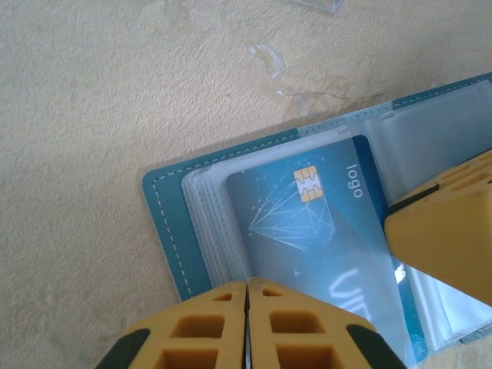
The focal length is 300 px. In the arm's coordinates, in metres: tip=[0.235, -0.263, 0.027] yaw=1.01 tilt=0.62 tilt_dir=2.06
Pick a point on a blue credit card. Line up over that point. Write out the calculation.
Blue credit card: pixel (310, 207)
Where the gripper would land: (233, 282)
Gap right in the picture ≈ 0.021 m
Gap up in the picture ≈ 0.026 m
Picture right, in the arm's axes = (cos(yaw), sin(yaw)) = (cos(1.01), sin(1.01)) = (0.532, 0.847)
Picture up, in the arm's axes = (-sin(yaw), cos(yaw)) = (-0.847, 0.532)
Move = gap right · picture right + gap up · picture up = 0.021 · (0.532, 0.847) + 0.026 · (-0.847, 0.532) = (-0.011, 0.032) m
New position = tip + move = (0.235, -0.263) + (-0.011, 0.032) = (0.224, -0.231) m
Distance to move = √((-0.011)² + 0.032²) = 0.034 m
Lined up already (within 0.02 m)? 0.034 ≥ 0.02, so no
